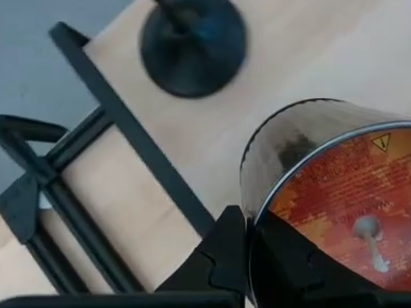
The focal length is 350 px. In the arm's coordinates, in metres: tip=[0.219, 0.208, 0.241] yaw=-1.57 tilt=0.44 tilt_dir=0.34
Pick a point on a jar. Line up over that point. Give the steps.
Jar: pixel (408, 207)
Where the gripper would land: (252, 199)
Gap right in the picture ≈ 0.060 m
Gap up in the picture ≈ 0.001 m
Picture right, in the arm's axes = (cos(yaw), sin(yaw)) = (cos(-1.57), sin(-1.57)) = (0.001, -1.000)
Picture up, in the arm's axes = (-sin(yaw), cos(yaw)) = (1.000, 0.001)
Move = gap right × picture right + gap up × picture up = 0.060 × (0.001, -1.000) + 0.001 × (1.000, 0.001) = (0.001, -0.060) m
Target = tip + move = (0.219, 0.208) + (0.001, -0.060) = (0.220, 0.148) m
Distance to move = √(0.001² + (-0.060)²) = 0.060 m
Lined up before the move (within 0.02 m)? 0.060 ≥ 0.02, so no
